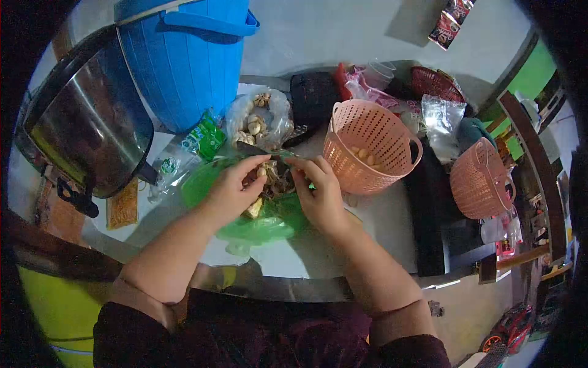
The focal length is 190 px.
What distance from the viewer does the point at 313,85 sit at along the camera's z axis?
0.450 metres

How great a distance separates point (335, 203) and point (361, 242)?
0.077 m

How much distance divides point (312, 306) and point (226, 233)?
0.196m

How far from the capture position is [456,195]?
31.5 cm

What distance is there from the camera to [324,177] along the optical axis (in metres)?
0.275

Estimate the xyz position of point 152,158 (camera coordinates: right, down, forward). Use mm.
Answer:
(-334, -80, 337)

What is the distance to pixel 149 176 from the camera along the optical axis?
0.305 meters

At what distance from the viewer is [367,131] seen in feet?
1.357

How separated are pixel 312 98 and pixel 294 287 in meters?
0.437

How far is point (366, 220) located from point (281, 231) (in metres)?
0.192

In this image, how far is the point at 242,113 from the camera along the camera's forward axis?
380mm

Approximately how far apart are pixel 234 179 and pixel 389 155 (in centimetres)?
34.1

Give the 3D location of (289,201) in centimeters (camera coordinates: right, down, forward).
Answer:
(-1.3, 1.6, 34.9)

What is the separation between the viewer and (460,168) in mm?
297

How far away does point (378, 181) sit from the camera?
296 mm

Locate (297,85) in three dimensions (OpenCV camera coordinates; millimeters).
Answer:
(2, -293, 454)

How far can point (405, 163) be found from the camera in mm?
337
